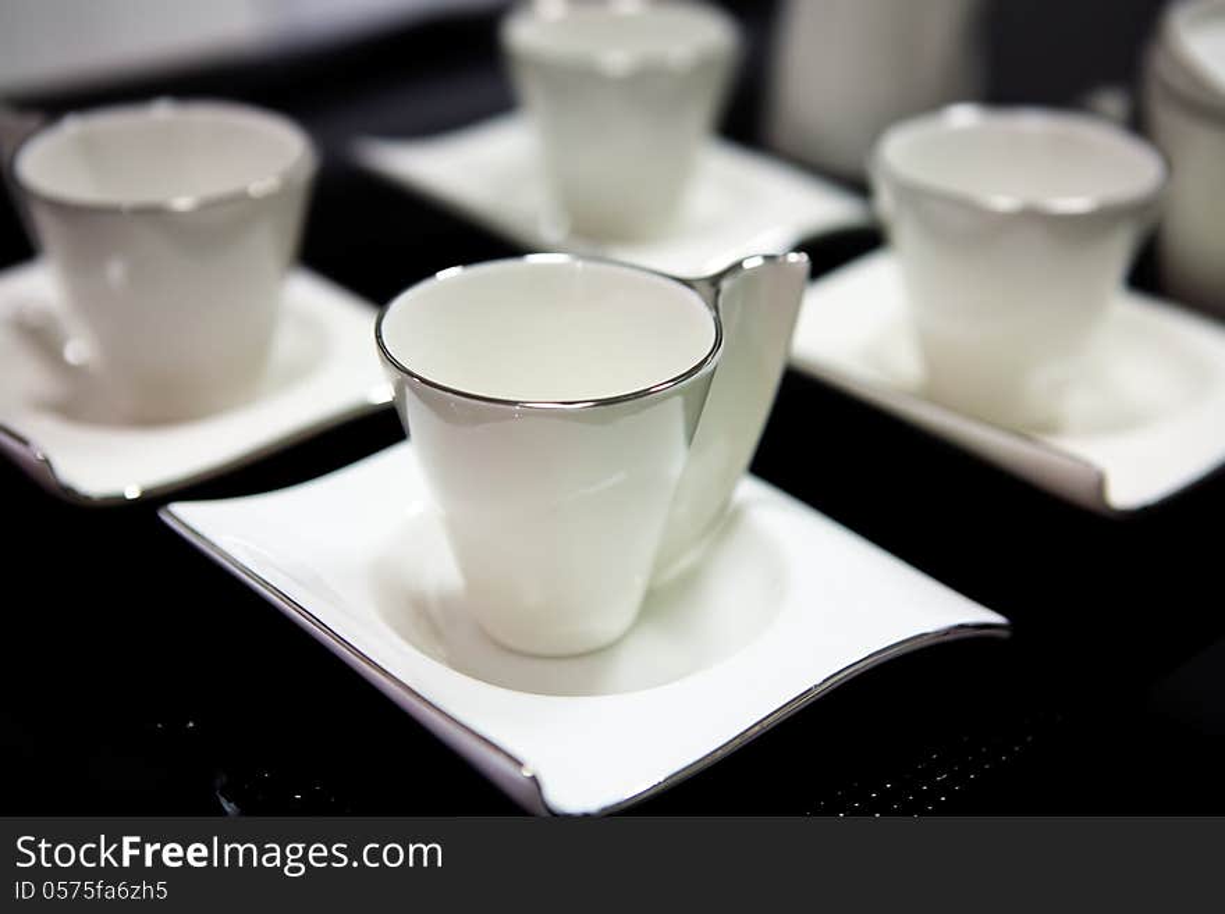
Range to the blurred background cup at (170,242)? [millimeters] Just the number.
=> 498
How much distance separates the camera from the white square saucer at (593,701)? [millimeters] Just the number.
=> 396
The spot at (973,504) and the white ceramic cup at (553,433): which of them is farther from the lens?
=> spot at (973,504)
From this vantage point, how far off is the spot at (659,230)? [millimeters] Just the number.
=> 629
Is distance camera to the spot at (1203,363) smaller than 400mm? (yes/no)
=> no
Measure the straight-line distance from the blurred background cup at (170,242) to the white ceramic cup at (553,433). [millimeters] Just the number.
=> 148
Depth reading at the spot at (671,164)? [millimeters] Just the number.
=> 616
